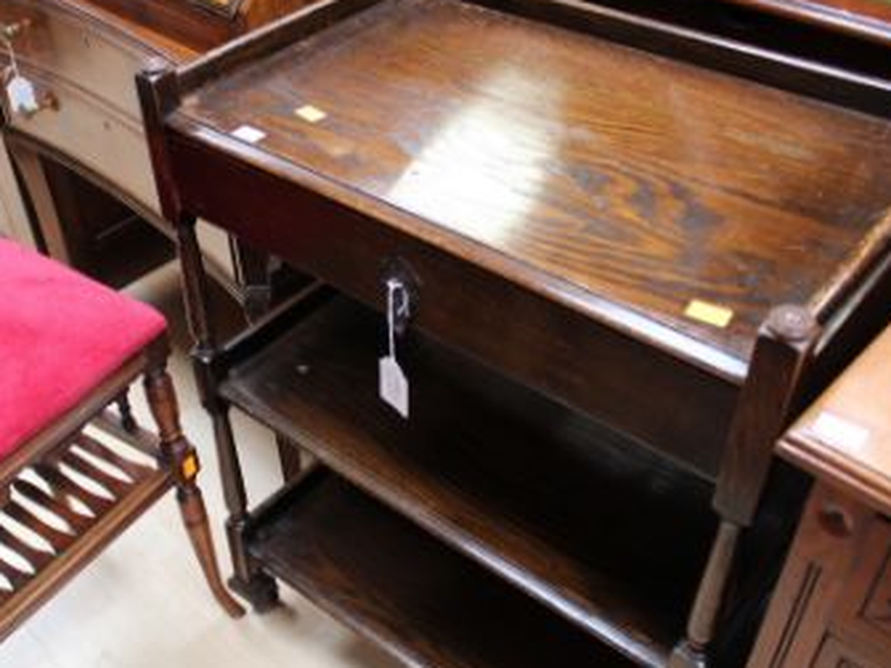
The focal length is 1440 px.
| foreground pick, the drawer front at pixel (465, 306) vs the stool turned leg at pixel (186, 483) | drawer front |
| estimated depth of the turned wooden post at pixel (202, 332) (feet) | 5.2 |
| viewer distance to point (563, 438) (feet) | 5.0 |
| lens-to-point (258, 390) distance (feet) | 5.3 |
| point (67, 491) depth value (feet) | 5.5 |
| point (393, 618) distance from viewpoint (feet) | 5.4 |
| the drawer front at pixel (465, 306) distance from the turned wooden post at pixel (202, 332) (feet) | 1.4 |
